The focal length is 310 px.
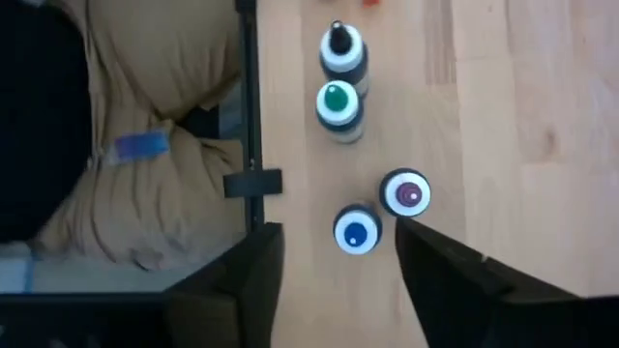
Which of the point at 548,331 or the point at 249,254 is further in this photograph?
the point at 249,254

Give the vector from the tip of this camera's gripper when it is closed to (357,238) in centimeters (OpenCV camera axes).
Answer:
(1.8, 2.0, 8.3)

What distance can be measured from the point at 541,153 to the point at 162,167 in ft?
1.329

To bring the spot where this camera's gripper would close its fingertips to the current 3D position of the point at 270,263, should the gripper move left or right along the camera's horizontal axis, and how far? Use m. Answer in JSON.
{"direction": "left", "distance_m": 0.021}

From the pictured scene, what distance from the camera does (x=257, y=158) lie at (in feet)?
1.005

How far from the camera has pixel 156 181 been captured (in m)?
0.391

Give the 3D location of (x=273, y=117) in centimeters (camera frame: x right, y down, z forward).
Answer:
(-3.7, -5.7, 30.4)

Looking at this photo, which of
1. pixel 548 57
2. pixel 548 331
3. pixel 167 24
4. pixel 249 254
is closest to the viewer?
pixel 548 331

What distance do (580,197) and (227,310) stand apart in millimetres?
305

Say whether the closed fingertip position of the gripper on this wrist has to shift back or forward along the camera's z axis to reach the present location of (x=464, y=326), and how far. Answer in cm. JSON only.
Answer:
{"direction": "back", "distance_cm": 4.2}

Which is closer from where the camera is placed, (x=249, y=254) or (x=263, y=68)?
(x=249, y=254)

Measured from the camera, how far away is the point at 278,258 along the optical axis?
0.091 meters

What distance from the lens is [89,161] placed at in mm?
404

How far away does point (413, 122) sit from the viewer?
27.8cm

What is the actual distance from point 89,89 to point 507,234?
49.8 centimetres

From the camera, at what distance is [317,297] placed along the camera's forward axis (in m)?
0.292

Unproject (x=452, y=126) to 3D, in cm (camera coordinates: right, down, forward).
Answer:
(12.4, -4.4, 27.2)

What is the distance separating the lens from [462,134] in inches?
10.62

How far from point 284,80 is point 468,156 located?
7.15 inches

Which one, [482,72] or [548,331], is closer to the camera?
[548,331]

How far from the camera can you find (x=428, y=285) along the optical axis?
83 mm

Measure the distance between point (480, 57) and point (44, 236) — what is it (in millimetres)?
538

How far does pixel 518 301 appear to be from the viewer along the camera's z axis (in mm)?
54

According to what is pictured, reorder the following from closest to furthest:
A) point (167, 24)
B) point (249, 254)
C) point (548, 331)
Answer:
1. point (548, 331)
2. point (249, 254)
3. point (167, 24)

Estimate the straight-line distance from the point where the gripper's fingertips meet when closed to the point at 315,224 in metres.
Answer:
0.187

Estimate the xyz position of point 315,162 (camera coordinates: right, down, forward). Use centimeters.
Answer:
(0.5, -1.2, 29.5)

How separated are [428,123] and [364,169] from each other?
70mm
